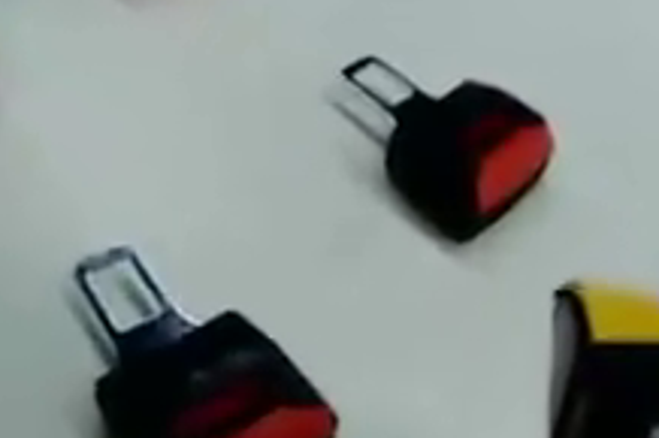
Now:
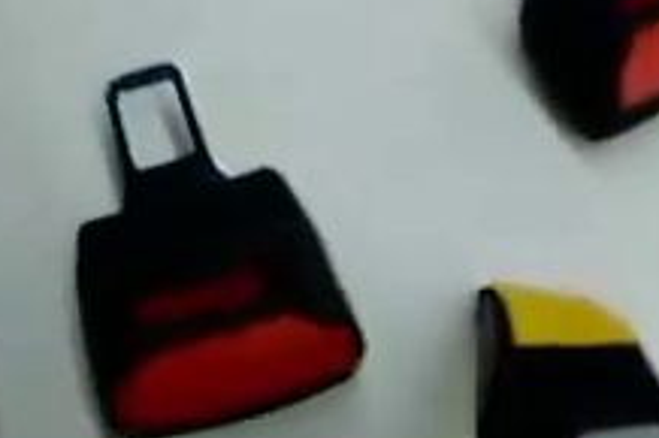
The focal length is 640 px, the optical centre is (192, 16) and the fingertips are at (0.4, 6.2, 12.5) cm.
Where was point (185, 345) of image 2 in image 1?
out of view
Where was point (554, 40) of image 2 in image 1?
[417, 174]
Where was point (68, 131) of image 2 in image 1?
[47, 311]
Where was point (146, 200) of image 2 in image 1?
[136, 354]
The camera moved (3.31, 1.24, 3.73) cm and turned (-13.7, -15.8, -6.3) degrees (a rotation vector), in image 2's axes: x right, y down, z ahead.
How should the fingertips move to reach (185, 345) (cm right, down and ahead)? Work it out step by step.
Match in image 1: out of view, so can't triangulate
Depth ≈ 10.2 cm
Right of the camera ≈ -0.1 cm
Down from the camera ≈ 5.8 cm
From the fingertips = (right, down, depth) - fingertips = (-0.1, 5.8, 10.2) - (0.4, 6.2, 12.5) = (-0.5, -0.4, -2.3) cm
Between the fingers? yes
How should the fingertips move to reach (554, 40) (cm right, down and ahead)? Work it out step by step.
Match in image 1: (417, 174)
Lens distortion: too large to triangulate
Depth ≈ 14.7 cm
Right of the camera ≈ 9.4 cm
Down from the camera ≈ 0.6 cm
From the fingertips = (right, down, depth) - fingertips = (9.4, 0.6, 14.7) - (0.4, 6.2, 12.5) = (9.0, -5.6, 2.2) cm
Between the fingers? no
